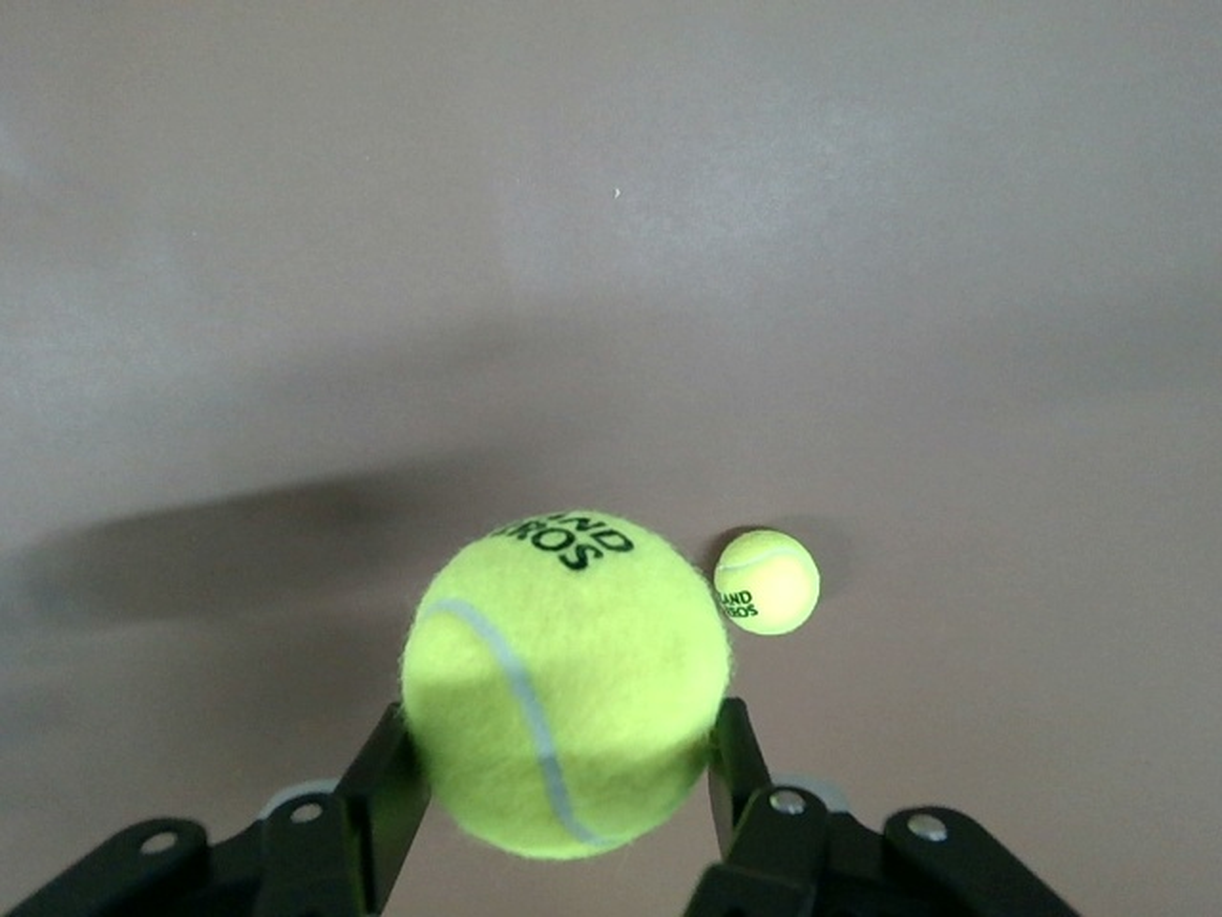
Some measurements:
Could you tell me the width of the ball, in cm?
=> Approx. 6.3 cm.
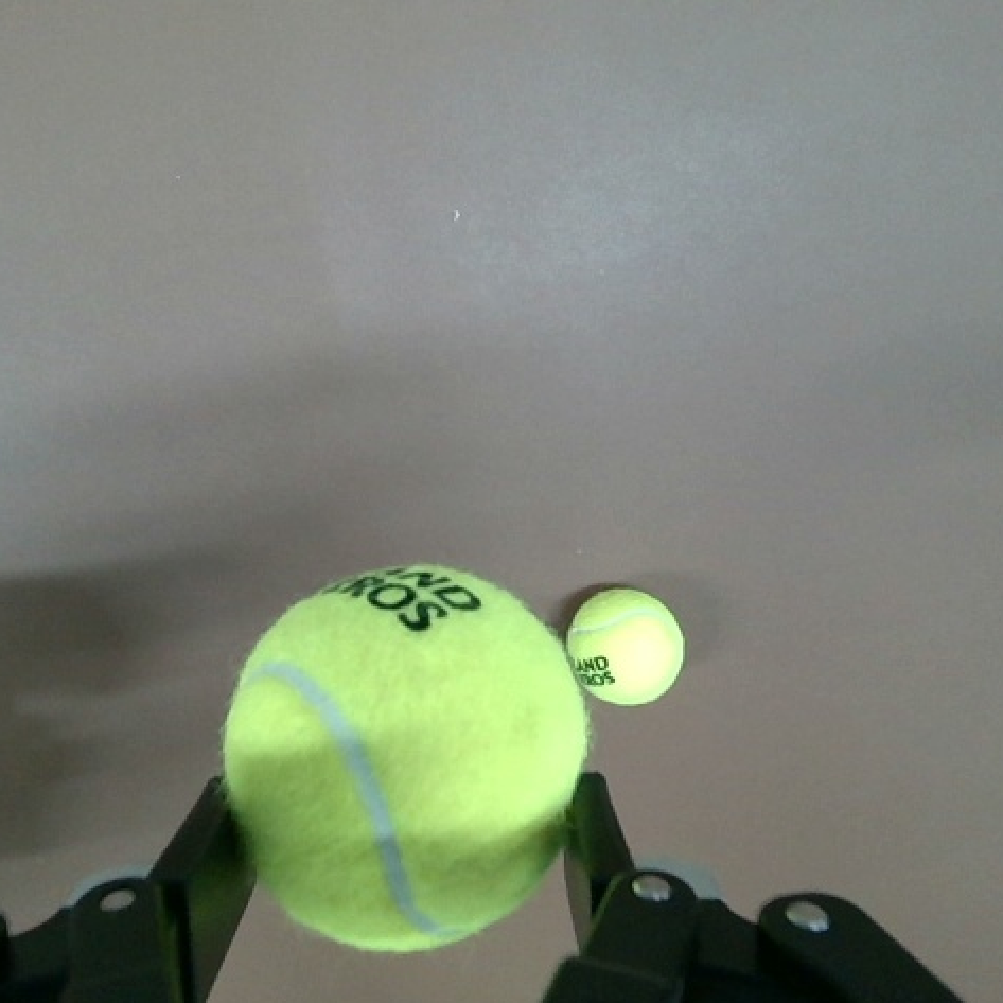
Could you tell me the width of the yellow-green tennis ball, in cm?
=> Approx. 6.1 cm.
